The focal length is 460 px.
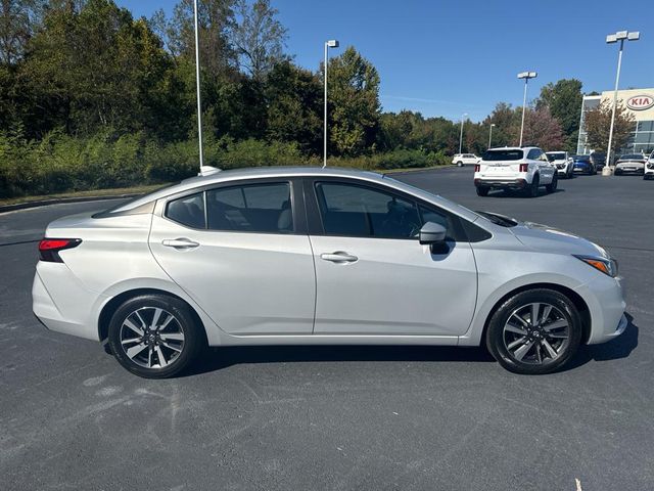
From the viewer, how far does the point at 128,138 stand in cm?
2239

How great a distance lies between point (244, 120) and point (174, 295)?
3697 cm

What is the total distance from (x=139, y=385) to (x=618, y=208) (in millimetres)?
15245

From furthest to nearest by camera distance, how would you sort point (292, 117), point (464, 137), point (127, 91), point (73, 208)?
point (464, 137) → point (292, 117) → point (127, 91) → point (73, 208)

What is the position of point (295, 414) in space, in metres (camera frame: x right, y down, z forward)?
(-0.21, 1.15, 3.12)

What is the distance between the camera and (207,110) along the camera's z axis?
33.7 meters

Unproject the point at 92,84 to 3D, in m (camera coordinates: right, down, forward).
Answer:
(-11.10, -7.62, 21.77)

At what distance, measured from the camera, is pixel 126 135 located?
22766mm

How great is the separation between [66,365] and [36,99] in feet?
88.6

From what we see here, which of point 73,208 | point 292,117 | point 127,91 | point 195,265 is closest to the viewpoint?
point 195,265

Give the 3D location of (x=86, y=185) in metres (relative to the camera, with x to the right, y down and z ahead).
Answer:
(-9.85, -2.45, 18.83)

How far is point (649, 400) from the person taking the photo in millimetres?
3252

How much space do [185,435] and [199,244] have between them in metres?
1.31

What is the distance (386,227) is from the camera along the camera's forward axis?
11.6 feet

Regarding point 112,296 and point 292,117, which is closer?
point 112,296

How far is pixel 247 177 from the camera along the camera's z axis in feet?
12.0

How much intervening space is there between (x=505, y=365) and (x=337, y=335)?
1.34 m

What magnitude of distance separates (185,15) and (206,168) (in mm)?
41214

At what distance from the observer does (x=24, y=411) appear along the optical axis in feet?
10.4

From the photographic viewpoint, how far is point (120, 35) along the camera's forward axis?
74.3 ft

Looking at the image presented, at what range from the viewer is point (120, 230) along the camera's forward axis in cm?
352

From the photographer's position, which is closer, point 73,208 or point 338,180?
point 338,180

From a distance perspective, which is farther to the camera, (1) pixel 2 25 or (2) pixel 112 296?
(1) pixel 2 25
